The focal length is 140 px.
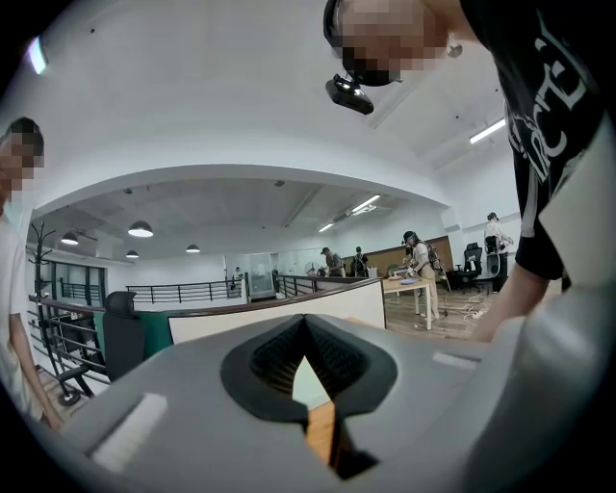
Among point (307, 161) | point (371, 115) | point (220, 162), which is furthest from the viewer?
point (371, 115)

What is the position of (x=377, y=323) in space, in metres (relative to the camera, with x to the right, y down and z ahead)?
(0.721, 0.806, 1.296)

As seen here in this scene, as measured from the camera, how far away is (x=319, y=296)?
1081 millimetres

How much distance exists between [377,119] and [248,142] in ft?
6.949

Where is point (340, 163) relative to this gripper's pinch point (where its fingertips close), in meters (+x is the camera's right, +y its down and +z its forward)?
(0.375, -0.996, 1.425)

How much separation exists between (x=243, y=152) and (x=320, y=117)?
123.6 cm

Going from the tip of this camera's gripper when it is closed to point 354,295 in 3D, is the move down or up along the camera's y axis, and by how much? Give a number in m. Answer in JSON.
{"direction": "down", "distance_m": 0.387}

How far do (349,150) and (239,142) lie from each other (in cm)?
132.1

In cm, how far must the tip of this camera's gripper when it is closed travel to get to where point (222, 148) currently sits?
151.0

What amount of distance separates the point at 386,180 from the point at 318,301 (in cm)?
186.7

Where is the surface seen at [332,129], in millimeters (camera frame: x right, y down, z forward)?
(335, -1524, 1616)

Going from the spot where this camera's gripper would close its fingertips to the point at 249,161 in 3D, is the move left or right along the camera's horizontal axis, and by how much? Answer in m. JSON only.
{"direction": "left", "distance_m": 0.513}

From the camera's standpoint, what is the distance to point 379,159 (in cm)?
186.4

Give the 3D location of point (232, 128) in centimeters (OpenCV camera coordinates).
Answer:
(-73.8, -114.8, 111.7)

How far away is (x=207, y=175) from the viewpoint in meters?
1.089

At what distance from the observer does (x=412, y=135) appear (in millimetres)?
2130

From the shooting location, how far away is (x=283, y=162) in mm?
1260

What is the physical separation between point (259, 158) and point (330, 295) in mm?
1340

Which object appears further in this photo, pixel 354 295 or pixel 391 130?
pixel 391 130

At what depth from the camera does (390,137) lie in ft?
7.029

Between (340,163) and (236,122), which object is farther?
(340,163)

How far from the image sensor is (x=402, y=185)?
197.8cm

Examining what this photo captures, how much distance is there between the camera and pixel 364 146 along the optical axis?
1785 mm

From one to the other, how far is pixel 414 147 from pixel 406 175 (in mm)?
1187

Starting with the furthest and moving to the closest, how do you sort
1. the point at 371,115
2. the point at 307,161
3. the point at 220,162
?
the point at 371,115, the point at 307,161, the point at 220,162

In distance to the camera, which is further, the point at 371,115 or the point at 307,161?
the point at 371,115

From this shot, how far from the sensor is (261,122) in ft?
4.107
